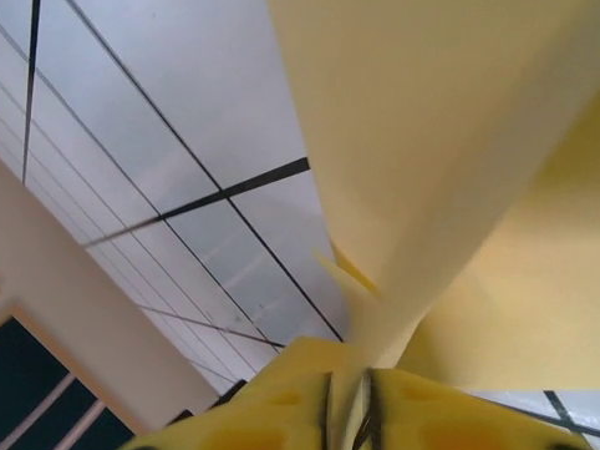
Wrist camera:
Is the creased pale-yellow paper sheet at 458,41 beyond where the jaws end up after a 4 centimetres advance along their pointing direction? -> no
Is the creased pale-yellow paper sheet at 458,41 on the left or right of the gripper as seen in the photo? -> right
